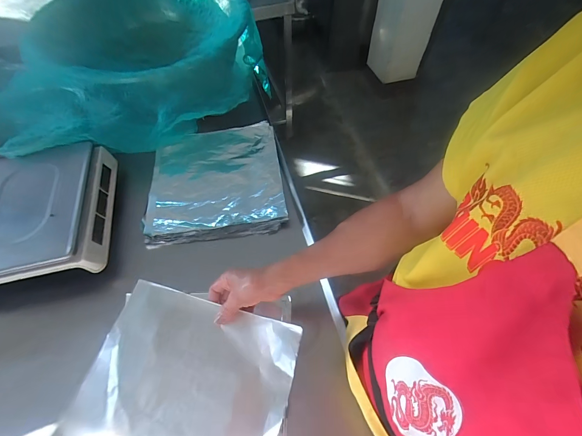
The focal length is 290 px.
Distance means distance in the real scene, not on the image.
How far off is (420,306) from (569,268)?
12.9 centimetres

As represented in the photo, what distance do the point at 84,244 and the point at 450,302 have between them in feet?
2.04

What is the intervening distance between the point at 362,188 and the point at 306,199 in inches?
13.87

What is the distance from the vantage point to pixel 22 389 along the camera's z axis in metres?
0.51

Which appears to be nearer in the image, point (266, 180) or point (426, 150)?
point (266, 180)

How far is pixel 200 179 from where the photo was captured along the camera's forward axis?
747mm

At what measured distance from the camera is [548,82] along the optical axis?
202 millimetres

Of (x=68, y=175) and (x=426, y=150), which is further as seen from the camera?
(x=426, y=150)

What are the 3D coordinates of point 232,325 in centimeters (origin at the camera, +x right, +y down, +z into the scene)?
(-9.6, 17.7, 48.5)

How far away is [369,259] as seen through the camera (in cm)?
43.2

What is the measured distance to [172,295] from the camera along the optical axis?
1.636 feet

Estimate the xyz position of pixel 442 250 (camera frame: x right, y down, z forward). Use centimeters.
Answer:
(13.8, 2.9, 26.7)

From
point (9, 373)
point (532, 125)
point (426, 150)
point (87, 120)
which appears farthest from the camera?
point (426, 150)

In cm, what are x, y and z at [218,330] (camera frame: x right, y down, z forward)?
(-11.9, 18.4, 48.1)

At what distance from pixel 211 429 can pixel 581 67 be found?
0.53 m

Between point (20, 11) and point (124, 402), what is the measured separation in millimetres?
1496

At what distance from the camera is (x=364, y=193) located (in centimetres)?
175.4

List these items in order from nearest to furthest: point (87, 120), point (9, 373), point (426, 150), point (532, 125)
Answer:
point (532, 125), point (9, 373), point (87, 120), point (426, 150)

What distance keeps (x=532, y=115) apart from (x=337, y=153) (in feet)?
5.83

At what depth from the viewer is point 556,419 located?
0.531 feet

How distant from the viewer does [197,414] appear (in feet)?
1.34

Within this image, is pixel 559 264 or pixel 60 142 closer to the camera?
pixel 559 264

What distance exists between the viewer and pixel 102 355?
1.492 feet
